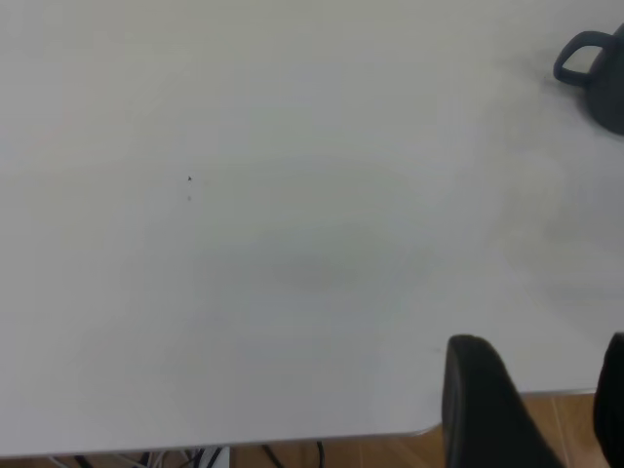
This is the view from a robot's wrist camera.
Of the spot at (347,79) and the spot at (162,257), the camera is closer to the spot at (162,257).
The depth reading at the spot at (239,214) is 21 inches.
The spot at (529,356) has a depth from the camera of 19 inches.
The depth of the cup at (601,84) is 22 inches.
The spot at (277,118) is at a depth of 23 inches.
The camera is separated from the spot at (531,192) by 21 inches.
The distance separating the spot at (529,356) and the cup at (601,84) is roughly 10 inches.
